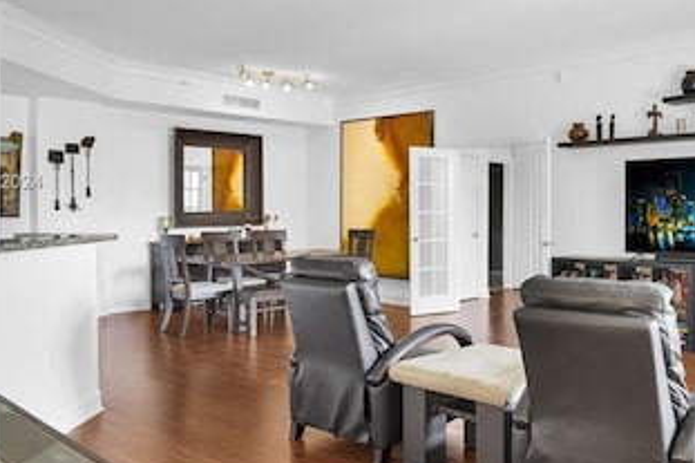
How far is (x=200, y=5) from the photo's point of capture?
18.6 ft

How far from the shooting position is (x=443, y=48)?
6776mm

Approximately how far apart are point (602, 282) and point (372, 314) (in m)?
1.46

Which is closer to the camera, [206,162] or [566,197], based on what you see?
[566,197]

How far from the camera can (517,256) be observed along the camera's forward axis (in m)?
8.90

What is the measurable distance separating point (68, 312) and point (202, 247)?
414 centimetres

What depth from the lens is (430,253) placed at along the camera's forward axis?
8265 mm

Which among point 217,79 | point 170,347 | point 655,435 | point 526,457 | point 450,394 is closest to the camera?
point 655,435

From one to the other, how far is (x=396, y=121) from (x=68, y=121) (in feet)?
12.4

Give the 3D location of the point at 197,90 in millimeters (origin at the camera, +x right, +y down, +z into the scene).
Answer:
(-1702, -1667, 8679)

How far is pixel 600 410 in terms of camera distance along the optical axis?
2.40 meters

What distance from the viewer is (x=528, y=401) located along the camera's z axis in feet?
8.84

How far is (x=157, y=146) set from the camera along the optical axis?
924 centimetres

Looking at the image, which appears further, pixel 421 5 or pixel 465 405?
pixel 421 5

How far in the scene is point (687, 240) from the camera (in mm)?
5955

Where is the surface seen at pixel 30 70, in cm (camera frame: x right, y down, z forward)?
(-264, -139, 654)

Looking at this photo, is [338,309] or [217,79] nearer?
[338,309]

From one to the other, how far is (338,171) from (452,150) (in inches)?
91.3

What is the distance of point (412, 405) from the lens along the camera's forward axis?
340 cm

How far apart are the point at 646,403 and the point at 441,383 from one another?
1.06 metres

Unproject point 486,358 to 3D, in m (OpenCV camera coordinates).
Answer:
(0.66, 0.60, 3.31)

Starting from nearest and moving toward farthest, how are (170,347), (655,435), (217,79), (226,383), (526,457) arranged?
(655,435) < (526,457) < (226,383) < (170,347) < (217,79)

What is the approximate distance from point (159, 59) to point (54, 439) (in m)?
6.91
